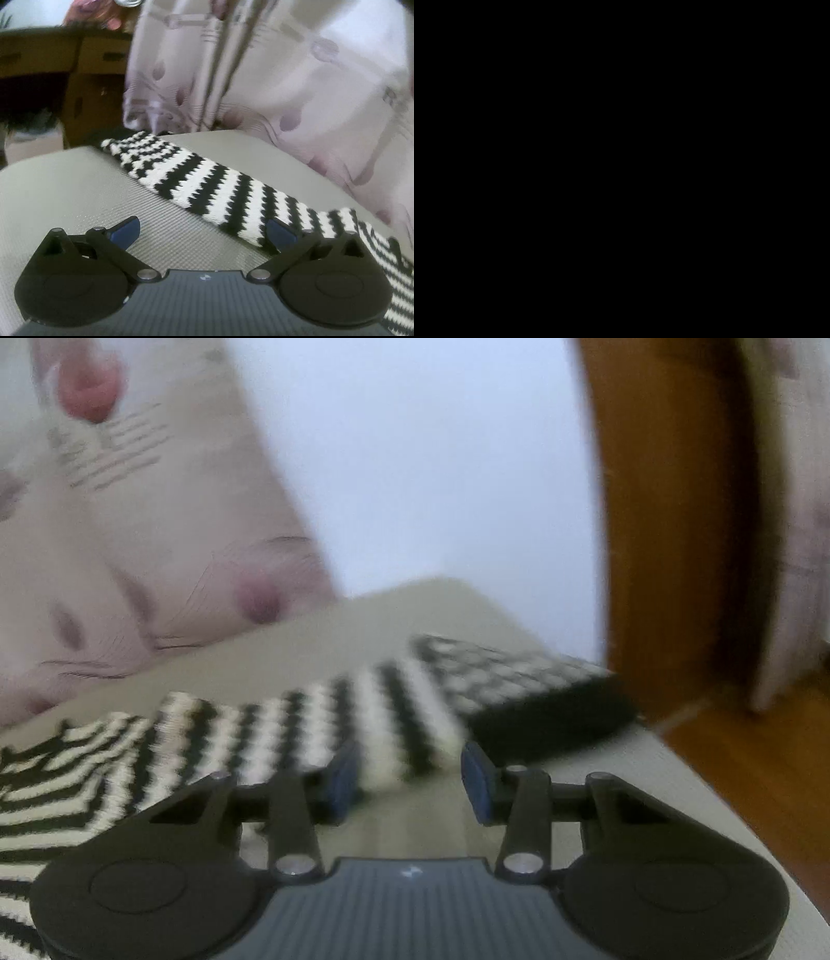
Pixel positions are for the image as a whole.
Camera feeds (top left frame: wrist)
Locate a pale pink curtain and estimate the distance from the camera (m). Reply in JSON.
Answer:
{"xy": [284, 77], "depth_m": 0.441}

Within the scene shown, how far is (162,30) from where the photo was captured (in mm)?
595

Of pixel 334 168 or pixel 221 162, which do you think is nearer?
pixel 221 162

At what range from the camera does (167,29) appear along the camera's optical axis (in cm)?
59.1

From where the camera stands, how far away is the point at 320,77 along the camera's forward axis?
398mm

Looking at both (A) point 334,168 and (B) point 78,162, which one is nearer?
(B) point 78,162

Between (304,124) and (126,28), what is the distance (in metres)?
0.74

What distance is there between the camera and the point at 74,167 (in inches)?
7.33

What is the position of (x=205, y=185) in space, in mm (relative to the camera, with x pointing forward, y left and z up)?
(235, -2, -18)

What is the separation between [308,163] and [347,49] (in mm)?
357

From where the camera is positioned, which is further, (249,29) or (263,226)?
(249,29)

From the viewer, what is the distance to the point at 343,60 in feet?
1.12

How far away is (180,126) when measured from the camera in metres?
0.73

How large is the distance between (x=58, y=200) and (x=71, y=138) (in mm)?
682

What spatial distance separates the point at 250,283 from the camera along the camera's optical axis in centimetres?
5.5

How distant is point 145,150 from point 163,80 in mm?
552

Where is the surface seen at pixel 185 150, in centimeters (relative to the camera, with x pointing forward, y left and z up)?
(29.8, 2.9, 3.2)

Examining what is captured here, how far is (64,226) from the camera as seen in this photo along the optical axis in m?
0.12
